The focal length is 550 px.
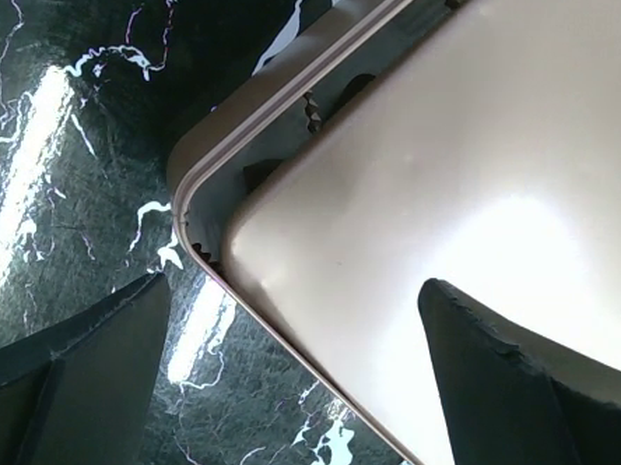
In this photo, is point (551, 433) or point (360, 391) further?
point (360, 391)

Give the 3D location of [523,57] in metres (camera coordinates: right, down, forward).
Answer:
(0.069, -0.057, 0.176)

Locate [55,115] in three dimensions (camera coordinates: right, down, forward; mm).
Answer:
(-97, -45, 204)

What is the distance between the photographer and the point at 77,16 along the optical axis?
0.194m

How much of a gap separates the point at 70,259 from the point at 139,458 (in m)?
0.111

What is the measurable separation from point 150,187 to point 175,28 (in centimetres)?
6.4

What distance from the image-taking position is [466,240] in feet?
0.638

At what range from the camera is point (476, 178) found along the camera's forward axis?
0.615ft

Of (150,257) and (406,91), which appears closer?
(406,91)

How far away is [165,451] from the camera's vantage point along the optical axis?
273mm

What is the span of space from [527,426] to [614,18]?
0.148 meters

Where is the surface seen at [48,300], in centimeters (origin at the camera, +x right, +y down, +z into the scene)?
(-11.1, 2.9, 22.9)

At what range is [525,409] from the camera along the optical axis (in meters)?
0.084

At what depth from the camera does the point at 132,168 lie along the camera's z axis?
0.718 ft

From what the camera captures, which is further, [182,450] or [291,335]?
[182,450]

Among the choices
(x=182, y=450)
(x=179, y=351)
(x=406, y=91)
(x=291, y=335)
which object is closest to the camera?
(x=406, y=91)

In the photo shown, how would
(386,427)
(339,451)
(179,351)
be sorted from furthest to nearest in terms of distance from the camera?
(339,451) > (179,351) > (386,427)

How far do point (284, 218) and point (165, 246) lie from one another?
7.1 cm

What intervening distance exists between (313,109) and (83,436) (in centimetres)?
15.7

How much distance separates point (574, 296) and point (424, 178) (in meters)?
0.076

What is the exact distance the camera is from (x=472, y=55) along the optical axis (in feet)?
0.569

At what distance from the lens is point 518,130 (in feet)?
0.601

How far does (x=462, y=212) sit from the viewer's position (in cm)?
19.1
